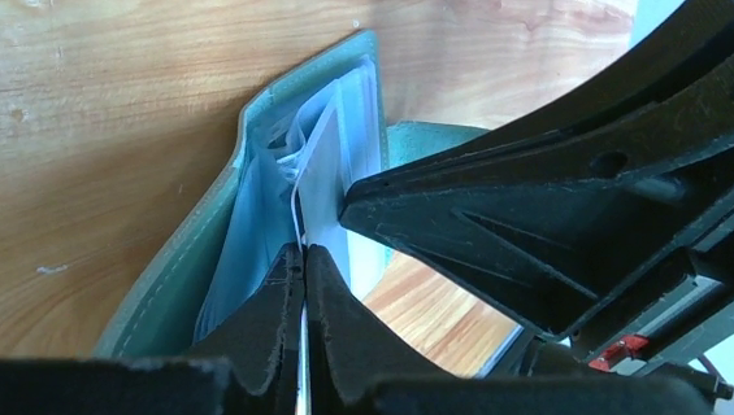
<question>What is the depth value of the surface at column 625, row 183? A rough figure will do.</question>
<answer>6 in.</answer>
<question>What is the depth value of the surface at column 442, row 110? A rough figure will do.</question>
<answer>11 in.</answer>
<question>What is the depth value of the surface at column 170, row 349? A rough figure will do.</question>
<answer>5 in.</answer>
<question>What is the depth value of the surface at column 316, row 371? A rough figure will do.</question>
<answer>3 in.</answer>
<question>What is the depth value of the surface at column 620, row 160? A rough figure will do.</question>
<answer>6 in.</answer>
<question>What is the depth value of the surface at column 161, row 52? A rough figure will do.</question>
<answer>5 in.</answer>
